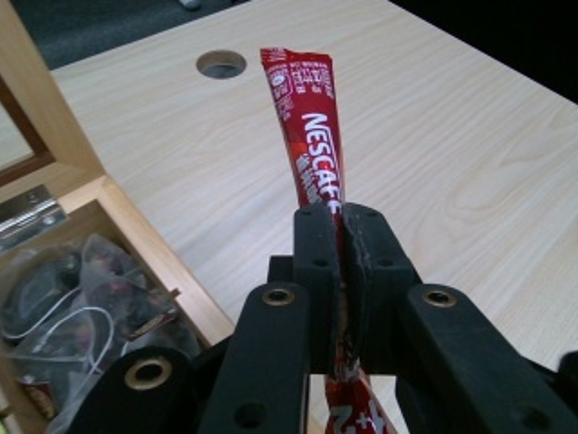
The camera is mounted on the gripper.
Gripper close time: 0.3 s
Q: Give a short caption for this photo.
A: Black gripper holding a coffee stick packet
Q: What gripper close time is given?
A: The gripper close time given is 0.3 s.
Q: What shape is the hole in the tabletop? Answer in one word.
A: Round
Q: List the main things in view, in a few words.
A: Gripper, red Nescafé stick, table, open wooden box, mesh bags
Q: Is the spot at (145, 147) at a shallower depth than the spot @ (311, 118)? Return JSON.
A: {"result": false}
